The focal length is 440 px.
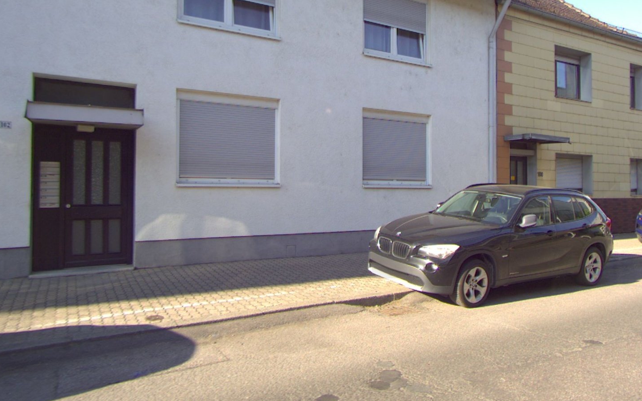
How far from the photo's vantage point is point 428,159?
10.4m

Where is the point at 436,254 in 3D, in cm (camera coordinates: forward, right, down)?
(594, 154, 68)

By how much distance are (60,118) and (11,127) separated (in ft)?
3.02

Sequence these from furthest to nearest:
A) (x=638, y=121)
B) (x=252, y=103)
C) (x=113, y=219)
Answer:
(x=638, y=121)
(x=252, y=103)
(x=113, y=219)

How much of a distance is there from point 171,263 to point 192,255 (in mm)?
379

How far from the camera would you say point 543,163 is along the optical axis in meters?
12.4

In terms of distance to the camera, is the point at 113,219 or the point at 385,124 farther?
the point at 385,124

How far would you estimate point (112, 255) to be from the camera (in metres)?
7.41

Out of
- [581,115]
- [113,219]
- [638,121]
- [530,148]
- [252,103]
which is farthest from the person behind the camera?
[638,121]

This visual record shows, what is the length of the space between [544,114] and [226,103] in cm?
922

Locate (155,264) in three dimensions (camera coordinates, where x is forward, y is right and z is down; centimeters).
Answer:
(739, -279, 102)

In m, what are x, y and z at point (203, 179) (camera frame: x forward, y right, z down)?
(7.84, -2.11, -0.37)

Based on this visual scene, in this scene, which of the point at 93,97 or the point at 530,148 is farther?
the point at 530,148

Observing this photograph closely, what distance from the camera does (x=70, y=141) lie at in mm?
6965

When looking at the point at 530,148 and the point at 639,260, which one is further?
the point at 530,148

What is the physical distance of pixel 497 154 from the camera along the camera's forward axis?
1150 centimetres

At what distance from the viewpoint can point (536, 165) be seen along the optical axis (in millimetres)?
12307

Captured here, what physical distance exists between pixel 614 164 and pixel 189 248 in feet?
44.4

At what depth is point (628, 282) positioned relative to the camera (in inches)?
304

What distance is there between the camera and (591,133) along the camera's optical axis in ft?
44.5

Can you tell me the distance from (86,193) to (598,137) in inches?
562

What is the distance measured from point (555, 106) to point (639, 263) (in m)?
5.02

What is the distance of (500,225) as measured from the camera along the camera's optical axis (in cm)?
770
